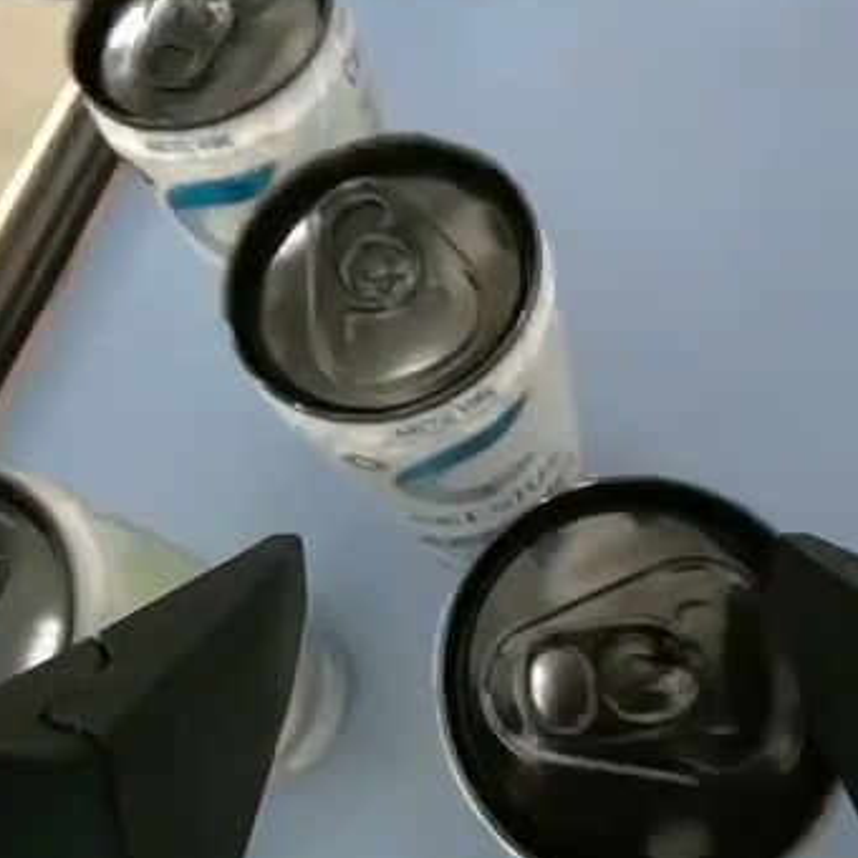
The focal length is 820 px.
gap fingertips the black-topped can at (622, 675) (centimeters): 1.8
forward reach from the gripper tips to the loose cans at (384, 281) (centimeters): 4.2
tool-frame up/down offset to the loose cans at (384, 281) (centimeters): up 3.1
